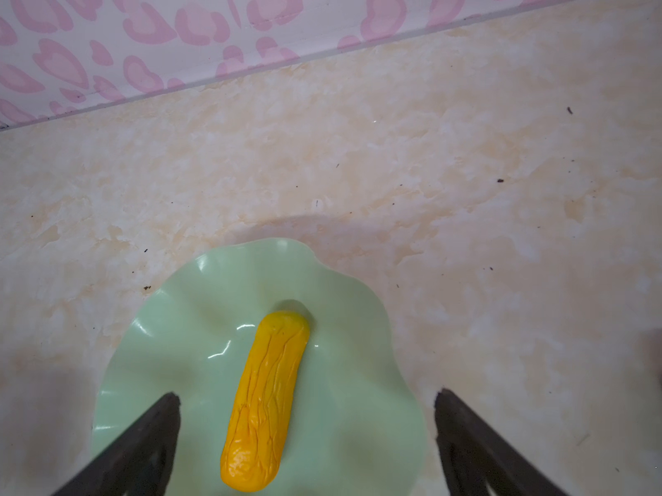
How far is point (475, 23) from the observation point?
351 millimetres

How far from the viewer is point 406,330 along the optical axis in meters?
0.238

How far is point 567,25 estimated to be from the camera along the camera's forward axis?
32.7cm

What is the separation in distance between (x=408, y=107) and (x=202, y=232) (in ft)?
0.880

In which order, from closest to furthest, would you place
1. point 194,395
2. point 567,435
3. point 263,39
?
1. point 567,435
2. point 194,395
3. point 263,39

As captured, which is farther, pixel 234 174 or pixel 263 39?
pixel 263 39

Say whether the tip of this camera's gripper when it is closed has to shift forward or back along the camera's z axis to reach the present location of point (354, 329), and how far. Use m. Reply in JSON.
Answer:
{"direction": "forward", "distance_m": 0.093}

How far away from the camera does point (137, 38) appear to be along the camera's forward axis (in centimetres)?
37.8

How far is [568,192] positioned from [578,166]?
27 millimetres

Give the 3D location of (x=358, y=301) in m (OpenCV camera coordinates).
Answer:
(0.017, 0.034, 0.191)

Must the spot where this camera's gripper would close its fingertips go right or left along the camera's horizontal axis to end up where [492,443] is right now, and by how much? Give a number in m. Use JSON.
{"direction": "right", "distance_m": 0.050}

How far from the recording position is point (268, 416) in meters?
0.187

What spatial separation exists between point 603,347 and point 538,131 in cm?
18.4

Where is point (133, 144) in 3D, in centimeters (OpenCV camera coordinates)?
(-29.2, -14.2, 38.4)

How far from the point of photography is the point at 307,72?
373 mm

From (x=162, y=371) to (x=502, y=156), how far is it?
35.5 centimetres

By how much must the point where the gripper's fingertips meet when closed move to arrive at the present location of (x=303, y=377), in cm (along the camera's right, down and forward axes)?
(-1.3, 4.9, 13.4)

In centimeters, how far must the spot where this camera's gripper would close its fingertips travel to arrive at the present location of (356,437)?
11.1

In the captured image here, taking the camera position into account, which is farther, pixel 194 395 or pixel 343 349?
pixel 194 395

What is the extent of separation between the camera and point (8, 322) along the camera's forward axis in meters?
0.307

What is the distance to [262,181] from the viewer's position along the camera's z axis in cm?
31.9

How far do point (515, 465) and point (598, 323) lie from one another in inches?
8.47

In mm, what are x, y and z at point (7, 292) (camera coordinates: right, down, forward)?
(-423, 54, 324)

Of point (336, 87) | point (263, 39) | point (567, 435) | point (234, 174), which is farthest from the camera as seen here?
point (263, 39)

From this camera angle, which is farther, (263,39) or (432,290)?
(263,39)

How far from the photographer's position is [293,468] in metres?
0.205

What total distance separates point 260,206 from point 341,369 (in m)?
0.182
